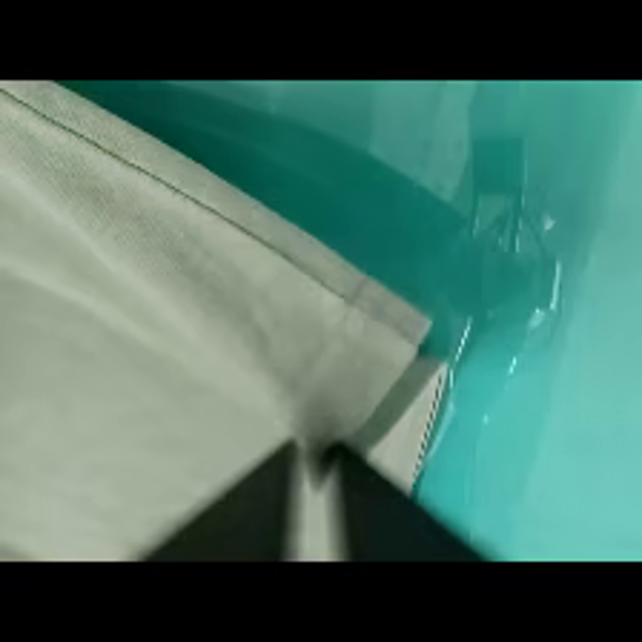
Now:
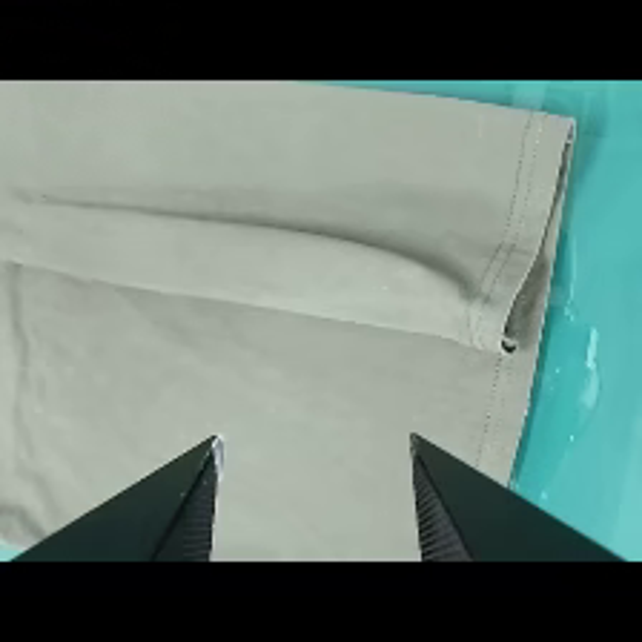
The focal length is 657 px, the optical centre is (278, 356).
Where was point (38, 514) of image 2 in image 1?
out of view
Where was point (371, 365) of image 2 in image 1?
hidden
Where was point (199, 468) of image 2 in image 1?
on the gripper
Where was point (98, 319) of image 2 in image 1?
out of view
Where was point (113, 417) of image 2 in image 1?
out of view
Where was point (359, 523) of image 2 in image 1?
out of view
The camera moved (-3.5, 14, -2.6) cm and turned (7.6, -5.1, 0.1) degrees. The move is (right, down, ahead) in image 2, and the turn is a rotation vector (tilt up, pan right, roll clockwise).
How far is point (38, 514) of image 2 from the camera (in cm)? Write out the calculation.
Match in image 1: out of view, so can't triangulate
Depth ≈ 47.0 cm
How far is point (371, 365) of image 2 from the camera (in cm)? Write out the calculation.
Match in image 1: hidden, so can't triangulate
Depth ≈ 37.8 cm
